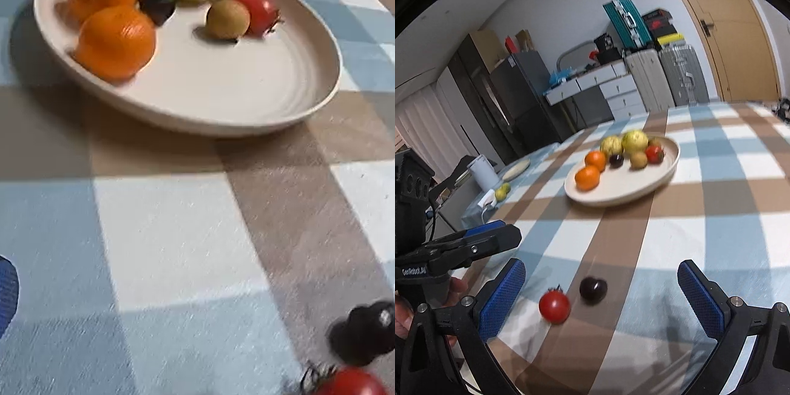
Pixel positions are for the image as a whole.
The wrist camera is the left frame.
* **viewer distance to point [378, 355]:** 21.7 cm
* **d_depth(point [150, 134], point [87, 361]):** 8.6 cm
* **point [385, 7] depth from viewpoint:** 49.8 cm
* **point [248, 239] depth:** 24.1 cm
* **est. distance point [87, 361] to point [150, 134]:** 13.9 cm
